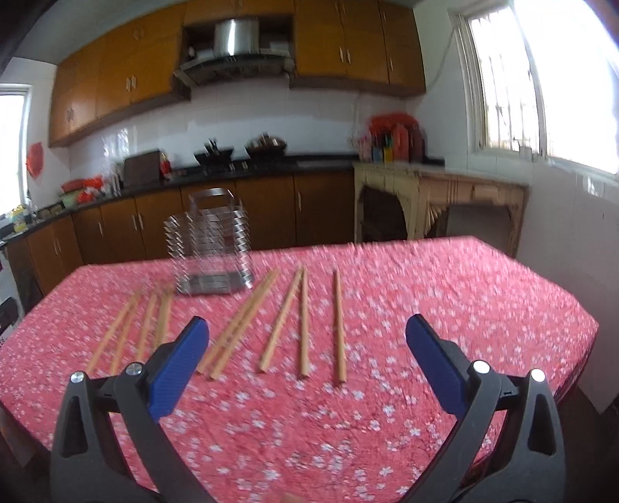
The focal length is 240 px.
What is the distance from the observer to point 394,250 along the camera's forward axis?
0.54m

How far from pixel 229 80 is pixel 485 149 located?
199.9cm

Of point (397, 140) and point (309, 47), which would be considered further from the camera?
point (397, 140)

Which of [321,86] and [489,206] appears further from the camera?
[321,86]

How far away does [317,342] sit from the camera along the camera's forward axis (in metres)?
0.27

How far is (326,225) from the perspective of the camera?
5.226ft

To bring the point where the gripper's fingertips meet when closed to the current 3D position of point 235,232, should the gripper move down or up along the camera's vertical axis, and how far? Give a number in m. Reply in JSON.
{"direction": "up", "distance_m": 0.069}

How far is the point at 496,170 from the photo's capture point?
41.29 inches

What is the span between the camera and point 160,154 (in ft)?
5.38

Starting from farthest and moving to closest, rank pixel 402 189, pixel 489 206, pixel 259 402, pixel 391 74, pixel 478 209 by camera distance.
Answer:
1. pixel 391 74
2. pixel 478 209
3. pixel 489 206
4. pixel 402 189
5. pixel 259 402

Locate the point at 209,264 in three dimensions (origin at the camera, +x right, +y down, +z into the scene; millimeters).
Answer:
(-172, 21, 389)

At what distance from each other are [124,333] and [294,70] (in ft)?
5.91

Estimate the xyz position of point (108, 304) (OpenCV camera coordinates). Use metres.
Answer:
(-0.376, 0.098, 0.319)

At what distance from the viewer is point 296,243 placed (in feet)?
5.27

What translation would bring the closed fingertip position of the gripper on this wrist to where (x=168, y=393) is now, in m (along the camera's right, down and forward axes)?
(-0.052, 0.014, -0.065)

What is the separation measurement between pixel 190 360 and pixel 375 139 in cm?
211.3

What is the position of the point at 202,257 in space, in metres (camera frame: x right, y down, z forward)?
(-0.184, 0.008, 0.383)

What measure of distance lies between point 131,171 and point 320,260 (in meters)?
2.08

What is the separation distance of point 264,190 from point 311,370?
4.389 ft

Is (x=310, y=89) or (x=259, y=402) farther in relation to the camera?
(x=310, y=89)

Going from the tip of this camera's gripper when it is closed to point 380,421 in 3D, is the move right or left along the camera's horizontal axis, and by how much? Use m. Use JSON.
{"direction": "right", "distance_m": 0.063}

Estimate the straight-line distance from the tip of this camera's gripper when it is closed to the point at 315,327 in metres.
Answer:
0.18

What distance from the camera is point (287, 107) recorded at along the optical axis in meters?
1.73

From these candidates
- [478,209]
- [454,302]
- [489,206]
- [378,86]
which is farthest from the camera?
[378,86]

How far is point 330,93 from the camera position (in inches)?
67.95

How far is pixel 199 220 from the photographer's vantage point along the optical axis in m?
0.36

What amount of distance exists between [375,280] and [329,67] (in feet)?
5.46
